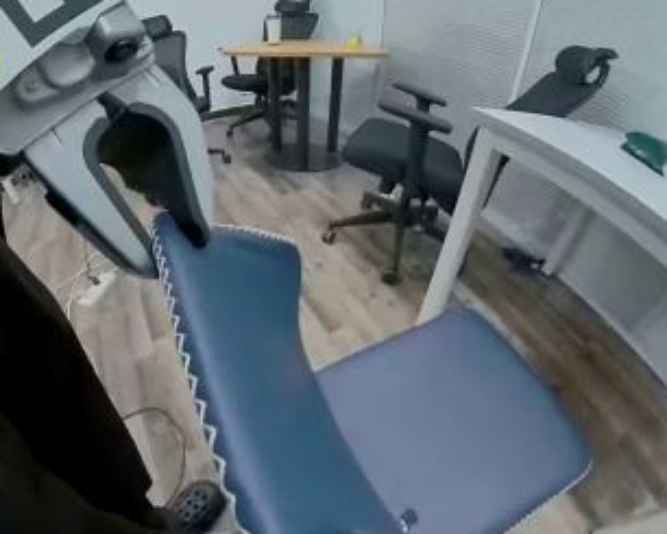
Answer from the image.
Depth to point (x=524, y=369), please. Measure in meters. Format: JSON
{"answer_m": 0.586}
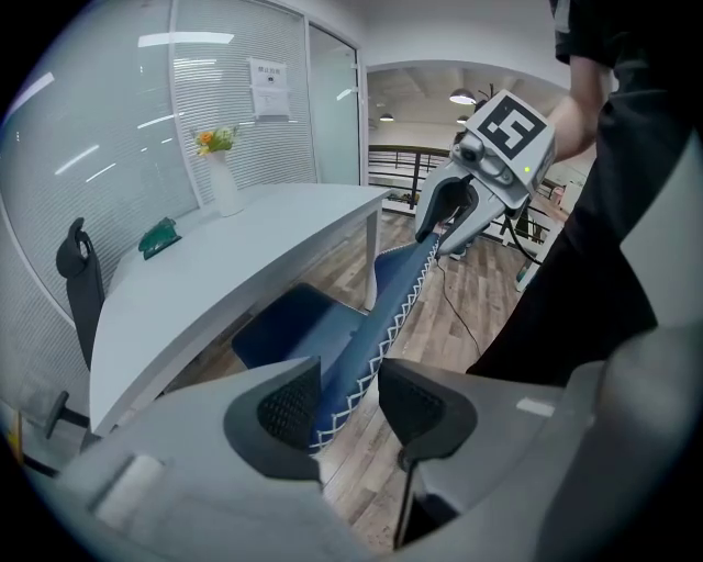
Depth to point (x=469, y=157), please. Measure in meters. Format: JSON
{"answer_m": 0.131}
